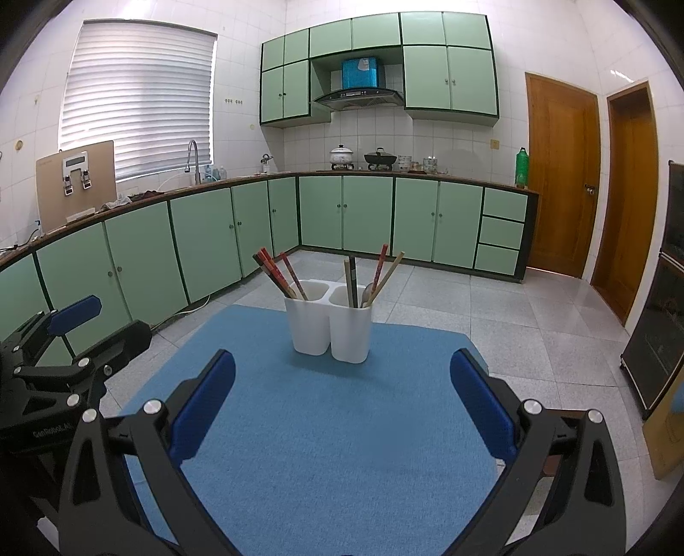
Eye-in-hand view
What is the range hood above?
The stove area with the pots
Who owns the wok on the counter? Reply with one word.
Unknown
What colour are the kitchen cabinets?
Light green
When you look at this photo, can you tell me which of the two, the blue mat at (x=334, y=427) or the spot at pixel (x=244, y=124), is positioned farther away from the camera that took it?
the spot at pixel (x=244, y=124)
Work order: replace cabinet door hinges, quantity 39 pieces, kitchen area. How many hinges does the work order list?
The work order lists 39 pieces.
